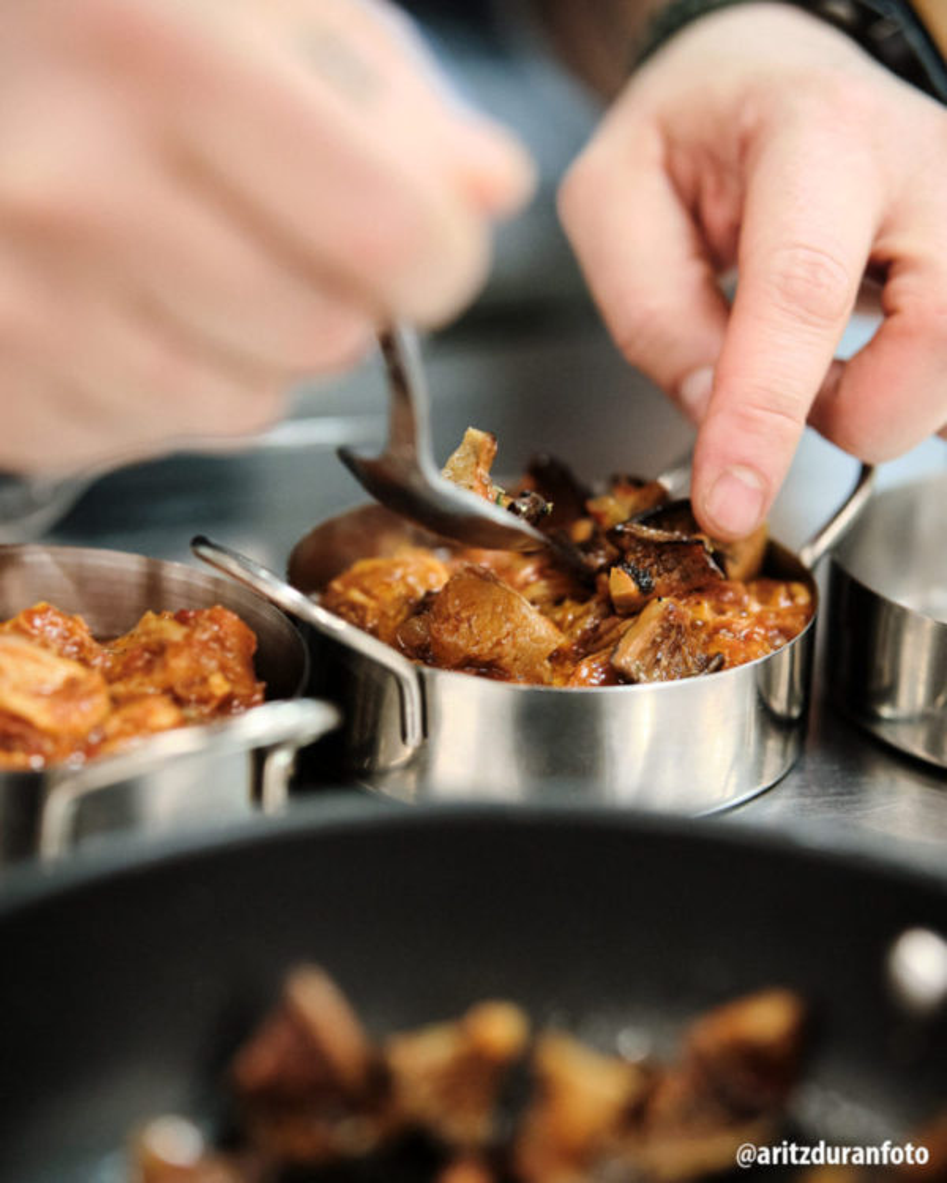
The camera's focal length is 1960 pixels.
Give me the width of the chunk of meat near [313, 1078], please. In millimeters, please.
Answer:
Approx. 28 millimetres
